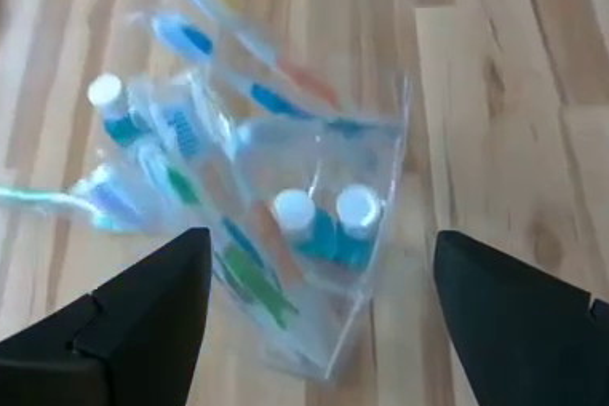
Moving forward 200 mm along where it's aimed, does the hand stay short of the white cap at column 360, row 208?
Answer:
no
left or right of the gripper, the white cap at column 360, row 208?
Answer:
right
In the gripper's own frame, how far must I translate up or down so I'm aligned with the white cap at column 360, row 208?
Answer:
53 mm down
